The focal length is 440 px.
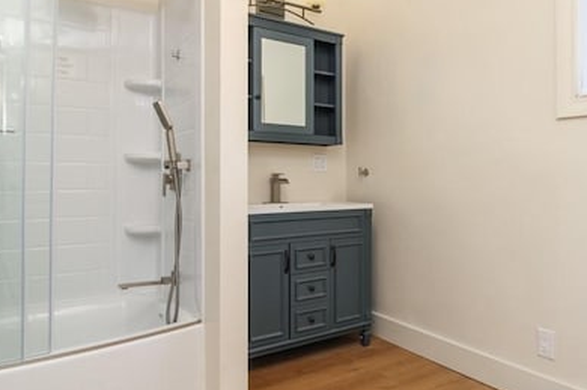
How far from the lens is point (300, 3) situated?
10.0ft

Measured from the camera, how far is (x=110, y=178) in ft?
8.37

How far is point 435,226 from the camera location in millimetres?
2519

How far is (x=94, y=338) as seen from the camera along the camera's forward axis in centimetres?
188

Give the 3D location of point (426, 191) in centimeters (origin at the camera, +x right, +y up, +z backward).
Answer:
(81, 2, -258)

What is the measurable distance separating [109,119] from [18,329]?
4.04 feet

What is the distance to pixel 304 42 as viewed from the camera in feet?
9.16

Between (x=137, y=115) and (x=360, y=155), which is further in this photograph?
(x=360, y=155)

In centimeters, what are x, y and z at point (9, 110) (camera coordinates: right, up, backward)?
(-112, 34, -182)

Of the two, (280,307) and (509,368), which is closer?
(509,368)

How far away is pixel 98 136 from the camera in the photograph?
251cm

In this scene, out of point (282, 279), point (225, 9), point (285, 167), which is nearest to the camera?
point (225, 9)

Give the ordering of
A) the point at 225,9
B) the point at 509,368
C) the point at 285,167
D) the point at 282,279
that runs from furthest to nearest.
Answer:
1. the point at 285,167
2. the point at 282,279
3. the point at 509,368
4. the point at 225,9

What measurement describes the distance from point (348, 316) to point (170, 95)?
168 cm

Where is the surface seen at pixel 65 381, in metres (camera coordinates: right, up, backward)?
(-0.78, -0.64, -1.60)

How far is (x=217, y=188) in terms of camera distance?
1782 mm

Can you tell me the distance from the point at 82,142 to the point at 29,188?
0.56 meters

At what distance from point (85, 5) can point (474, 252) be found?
249 centimetres

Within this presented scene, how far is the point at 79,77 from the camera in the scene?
2.45 meters

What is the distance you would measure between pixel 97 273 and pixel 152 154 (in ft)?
2.36

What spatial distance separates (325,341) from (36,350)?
1.74 metres

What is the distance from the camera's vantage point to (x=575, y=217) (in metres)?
1.83

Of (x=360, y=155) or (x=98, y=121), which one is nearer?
(x=98, y=121)
